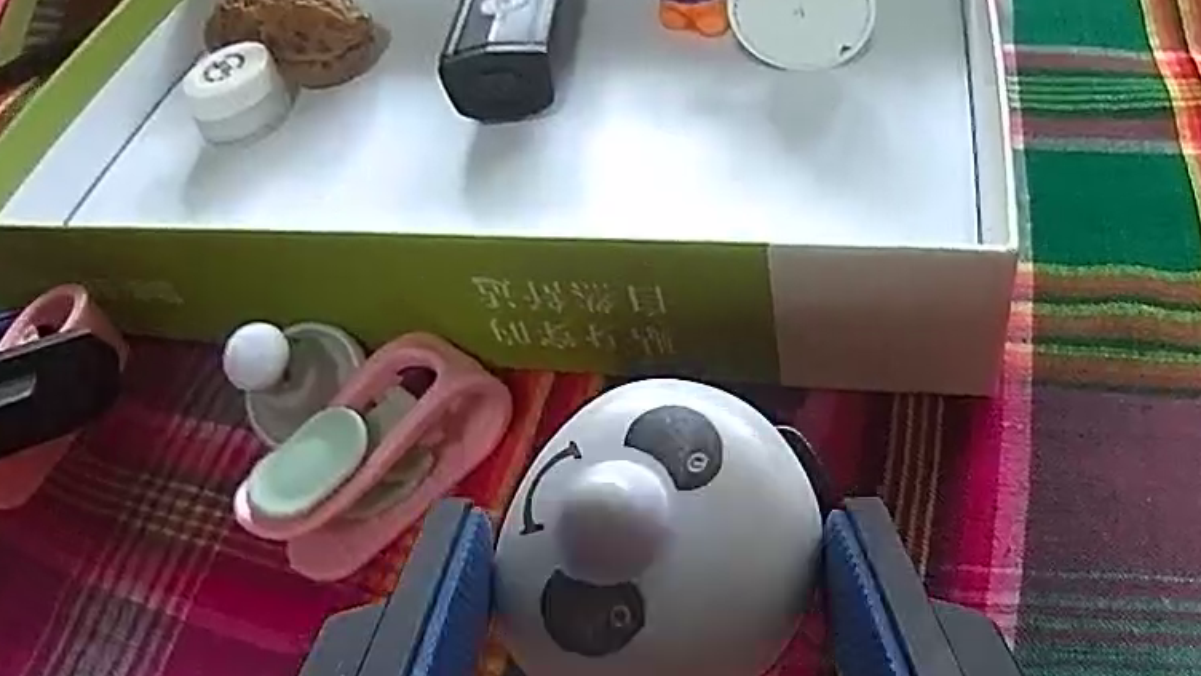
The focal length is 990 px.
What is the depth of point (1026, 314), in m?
0.172
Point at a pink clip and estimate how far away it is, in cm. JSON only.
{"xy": [45, 314], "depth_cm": 17.9}
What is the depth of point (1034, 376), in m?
0.162
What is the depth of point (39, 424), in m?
0.151
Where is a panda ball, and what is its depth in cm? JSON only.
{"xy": [657, 552], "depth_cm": 11.2}
